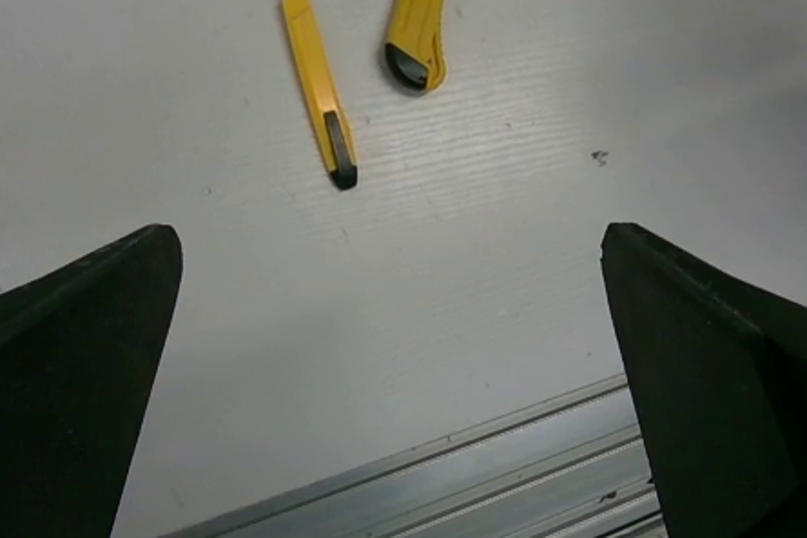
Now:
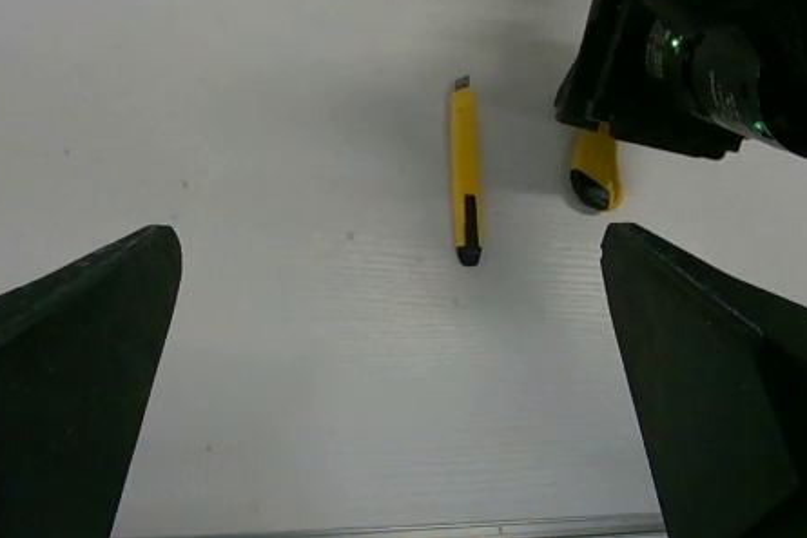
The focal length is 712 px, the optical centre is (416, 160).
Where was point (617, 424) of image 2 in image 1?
[541, 310]
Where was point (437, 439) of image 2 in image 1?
[355, 379]
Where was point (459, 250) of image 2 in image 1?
[333, 175]
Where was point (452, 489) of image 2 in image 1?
[383, 424]
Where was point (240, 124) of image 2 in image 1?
[38, 98]
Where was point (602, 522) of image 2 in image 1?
[544, 409]
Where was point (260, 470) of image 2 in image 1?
[171, 465]
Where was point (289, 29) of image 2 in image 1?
out of view
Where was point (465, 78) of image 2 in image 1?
out of view
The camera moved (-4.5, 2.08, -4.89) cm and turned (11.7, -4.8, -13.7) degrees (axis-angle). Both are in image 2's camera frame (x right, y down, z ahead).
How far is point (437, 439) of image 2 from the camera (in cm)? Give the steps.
In image 1: (355, 379)
Lens distortion: small
Corrected for the turn = (355, 379) rotated by (-11.7, 4.8, 13.7) degrees = (339, 532)
Shift in x = 339 - 437 = -98 px
Pixels from centre = 339 - 416 = -77 px
Depth = (focal length × move right - pixels from centre × move ahead) / shift = (712 × (-4.5) - (-77) × (-4.89)) / (-98) = (-3204 - 376.53) / (-98) = -3580.53 / (-98) = 36.5 cm
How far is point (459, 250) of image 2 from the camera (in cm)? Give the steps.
In image 1: (333, 175)
Lens distortion: small
Corrected for the turn = (333, 175) rotated by (-11.7, 4.8, 13.7) degrees = (373, 308)
Shift in x = 373 - 459 = -86 px
Pixels from centre = 373 - 416 = -43 px
Depth = (focal length × move right - pixels from centre × move ahead) / shift = (712 × (-4.5) - (-43) × (-4.89)) / (-86) = (-3204 - 210.27) / (-86) = -3414.27 / (-86) = 39.7 cm
